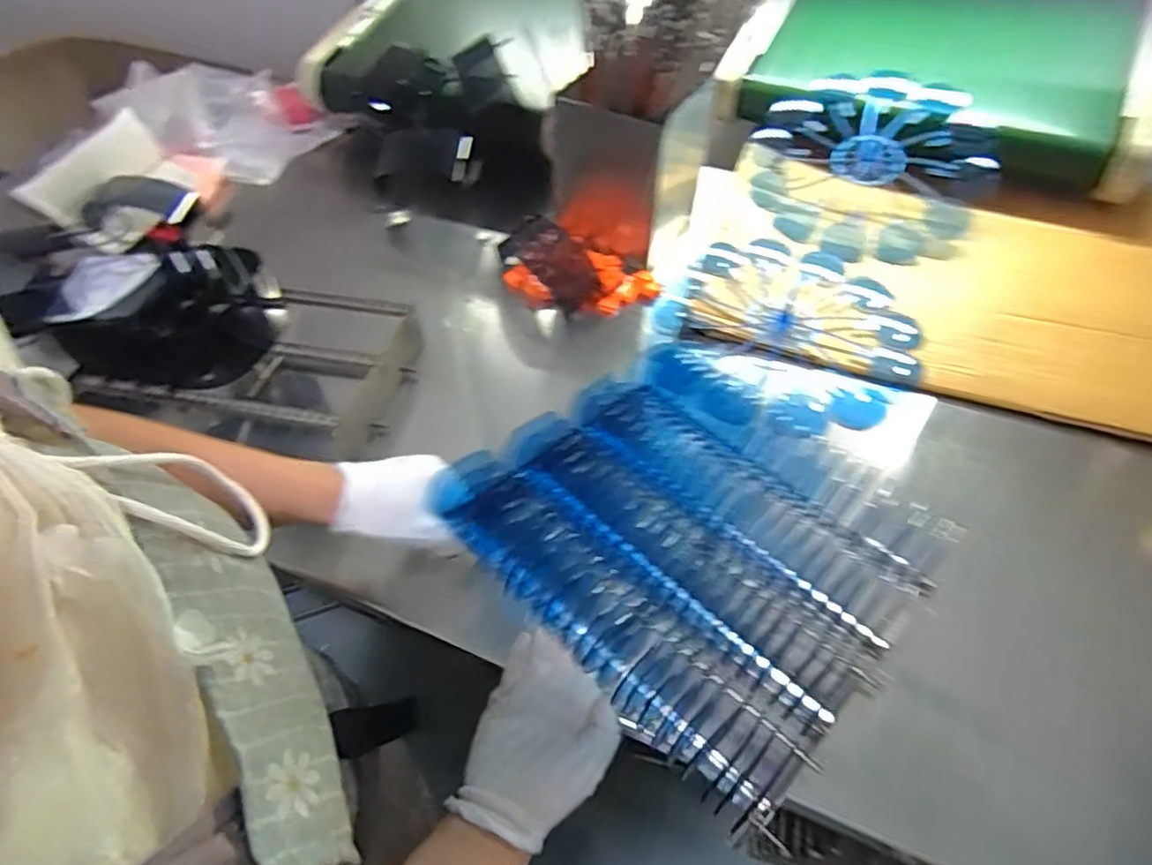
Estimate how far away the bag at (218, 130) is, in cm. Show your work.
Endpoints: (133, 62), (327, 142)
Real span ≈ 35.1 cm
Span in pixels = √((327 - 133)² + (142 - 62)²) = 210 px
Focal length ≈ 630 px
Distance = focal length · real span / span in pixels = 630 · 35.1 / 210 = 105.3 cm
